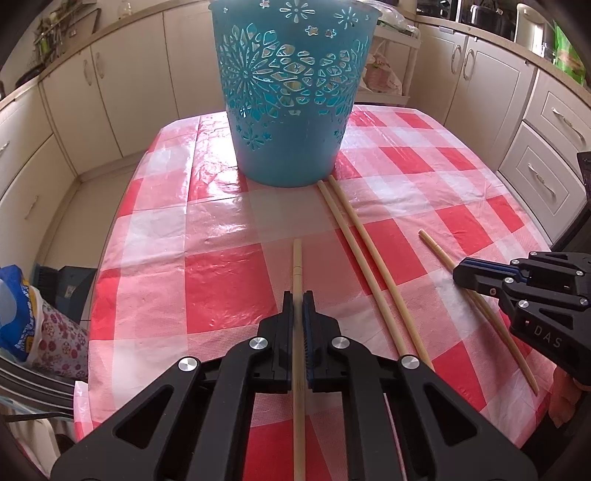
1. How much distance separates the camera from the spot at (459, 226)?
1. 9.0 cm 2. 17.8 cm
2. 17.8 cm
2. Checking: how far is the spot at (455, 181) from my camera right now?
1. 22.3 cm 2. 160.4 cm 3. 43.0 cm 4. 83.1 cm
1. 22.3 cm
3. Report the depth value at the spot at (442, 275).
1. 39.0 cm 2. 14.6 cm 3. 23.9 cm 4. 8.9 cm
2. 14.6 cm
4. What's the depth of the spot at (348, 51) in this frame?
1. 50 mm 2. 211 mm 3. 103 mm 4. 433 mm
3. 103 mm
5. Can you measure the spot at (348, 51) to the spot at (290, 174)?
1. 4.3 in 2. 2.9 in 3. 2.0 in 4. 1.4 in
1. 4.3 in
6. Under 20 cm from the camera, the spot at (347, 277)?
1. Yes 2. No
1. Yes
